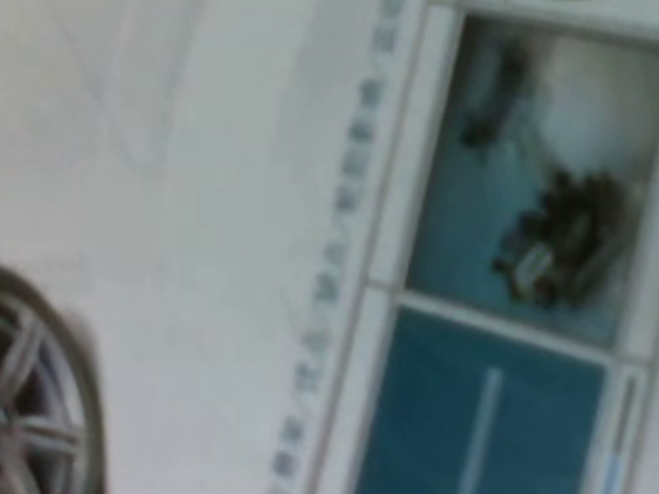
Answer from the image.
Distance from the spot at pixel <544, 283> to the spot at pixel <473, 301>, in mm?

7mm.

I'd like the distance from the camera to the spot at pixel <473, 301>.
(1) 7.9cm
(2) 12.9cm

(2)

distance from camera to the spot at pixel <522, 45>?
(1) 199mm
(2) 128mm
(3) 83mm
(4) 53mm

(2)

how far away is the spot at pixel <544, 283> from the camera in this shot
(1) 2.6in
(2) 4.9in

(2)

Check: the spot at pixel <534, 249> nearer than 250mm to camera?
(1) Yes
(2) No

(1)

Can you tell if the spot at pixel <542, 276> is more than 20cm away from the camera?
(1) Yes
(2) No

(2)

